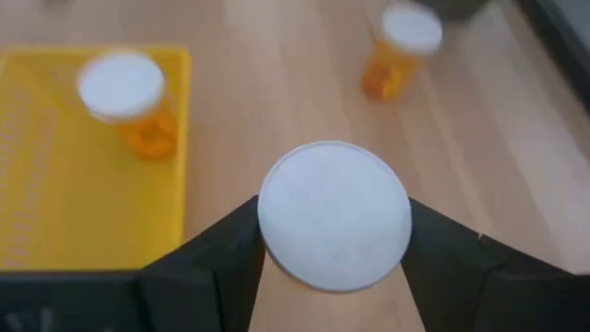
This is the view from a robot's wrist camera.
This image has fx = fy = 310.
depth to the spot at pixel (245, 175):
23.0 cm
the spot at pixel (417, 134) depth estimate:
26.5 cm
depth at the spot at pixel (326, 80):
27.8 cm
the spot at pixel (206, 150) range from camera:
23.5 cm
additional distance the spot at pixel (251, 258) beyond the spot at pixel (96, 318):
5.6 cm
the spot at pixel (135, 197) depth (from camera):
21.2 cm
